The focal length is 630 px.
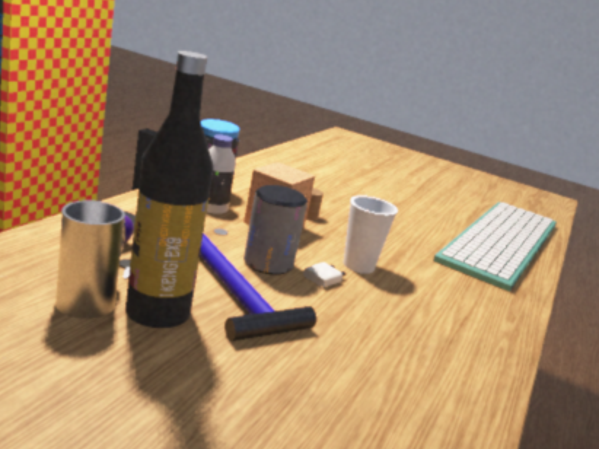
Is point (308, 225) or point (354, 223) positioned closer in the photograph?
point (354, 223)

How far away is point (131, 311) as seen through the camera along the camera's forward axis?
71.2cm

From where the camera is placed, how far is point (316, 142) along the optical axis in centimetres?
162.1

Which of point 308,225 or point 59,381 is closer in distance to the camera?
point 59,381

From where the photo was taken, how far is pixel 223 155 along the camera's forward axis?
101.9 centimetres

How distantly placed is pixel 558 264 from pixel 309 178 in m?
0.496

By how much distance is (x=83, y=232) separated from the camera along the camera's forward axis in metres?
0.660

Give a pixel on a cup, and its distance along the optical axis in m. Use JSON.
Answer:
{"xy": [367, 232], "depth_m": 0.913}

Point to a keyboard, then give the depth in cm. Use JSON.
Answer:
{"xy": [497, 245], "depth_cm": 112.1}

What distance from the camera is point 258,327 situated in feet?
2.353

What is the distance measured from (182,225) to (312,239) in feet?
1.272

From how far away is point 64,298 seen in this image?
2.277 feet

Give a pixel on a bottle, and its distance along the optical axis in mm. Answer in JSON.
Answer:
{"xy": [222, 174], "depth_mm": 1023}

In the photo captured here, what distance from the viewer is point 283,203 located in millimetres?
842

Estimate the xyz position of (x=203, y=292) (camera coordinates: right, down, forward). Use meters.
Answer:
(-0.122, 0.086, 0.803)

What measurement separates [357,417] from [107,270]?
309mm

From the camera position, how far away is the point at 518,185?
1.609 metres

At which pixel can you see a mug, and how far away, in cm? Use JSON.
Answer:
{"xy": [89, 258], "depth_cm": 67.3}

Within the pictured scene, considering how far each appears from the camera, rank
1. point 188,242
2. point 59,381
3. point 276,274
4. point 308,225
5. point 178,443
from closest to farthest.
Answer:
point 178,443 < point 59,381 < point 188,242 < point 276,274 < point 308,225

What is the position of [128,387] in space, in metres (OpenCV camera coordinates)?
(-0.164, 0.156, 0.611)

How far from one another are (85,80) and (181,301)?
73.22 inches
